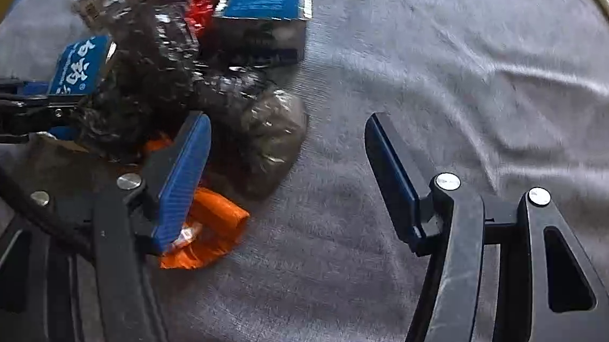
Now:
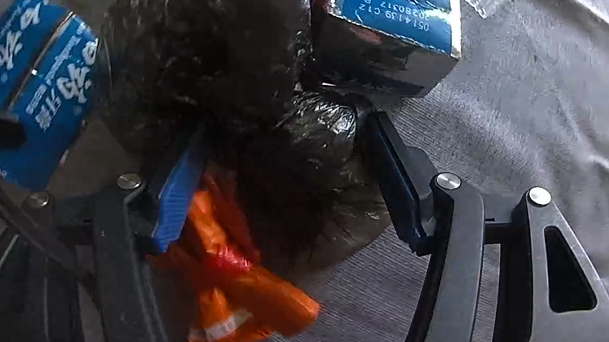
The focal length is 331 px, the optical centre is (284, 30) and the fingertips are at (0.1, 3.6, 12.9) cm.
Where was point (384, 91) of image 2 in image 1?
[276, 60]
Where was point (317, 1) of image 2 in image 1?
[206, 16]
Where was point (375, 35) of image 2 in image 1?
[244, 21]
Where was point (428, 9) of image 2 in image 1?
out of view
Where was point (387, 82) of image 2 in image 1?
[272, 52]
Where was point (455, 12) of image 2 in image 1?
out of view
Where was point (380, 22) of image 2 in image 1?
[248, 13]
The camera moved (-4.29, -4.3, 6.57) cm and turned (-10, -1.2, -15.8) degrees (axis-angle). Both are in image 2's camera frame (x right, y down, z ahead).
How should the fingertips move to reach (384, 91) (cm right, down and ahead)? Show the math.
Match in image 1: (276, 60)
Lens distortion: small
Without the rotation = (276, 60) rotated by (10, 1.2, 15.8) degrees = (283, 0)
Disparity in x = 283 - 384 = -101 px
Pixels from centre = 283 - 284 = -1 px
Depth = (focal length * move right - pixels from centre * move ahead) / disparity = (331 * (-4.29) - (-1) * 6.57) / (-101) = (-1419.99 - (-6.57)) / (-101) = -1413.42 / (-101) = 14.0 cm
Right of the camera: about 4.4 cm
Down from the camera: about 2.7 cm
Offset = (right, down, depth) - fingertips = (4.4, 2.7, 14.0) - (0.1, 3.6, 12.9) = (4.3, -0.9, 1.1) cm
Between the fingers? maybe
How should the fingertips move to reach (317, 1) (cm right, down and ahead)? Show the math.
Match in image 1: (206, 16)
Lens distortion: small
Without the rotation = (206, 16) rotated by (10, 1.2, 15.8) degrees = (226, -62)
Disparity in x = 226 - 317 = -91 px
Pixels from centre = 226 - 284 = -58 px
Depth = (focal length * move right - pixels from centre * move ahead) / disparity = (331 * (-4.29) - (-58) * 6.57) / (-91) = (-1419.99 - (-381.06)) / (-91) = -1038.93 / (-91) = 11.4 cm
Right of the camera = (x - centre x) * depth / focal length = (317 - 284) * 11.4 / 331 = 1.1 cm
Down from the camera = (y - centre y) * depth / focal length = (1 - 30) * 11.4 / 331 = -1.0 cm
Offset = (right, down, depth) - fingertips = (1.1, -1.0, 11.4) - (0.1, 3.6, 12.9) = (1.0, -4.6, -1.5) cm
Between the fingers? no
